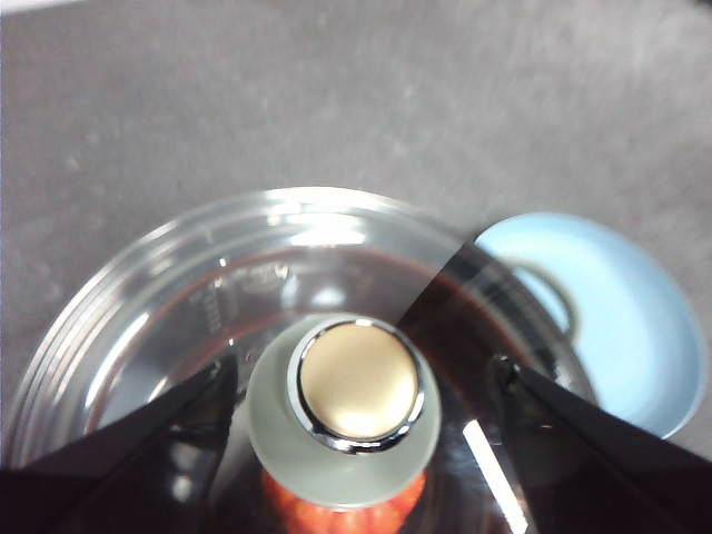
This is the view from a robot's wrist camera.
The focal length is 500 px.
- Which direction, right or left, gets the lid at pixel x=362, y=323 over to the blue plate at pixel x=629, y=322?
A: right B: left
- A
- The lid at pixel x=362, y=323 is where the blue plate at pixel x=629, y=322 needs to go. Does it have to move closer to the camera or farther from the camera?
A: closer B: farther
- A
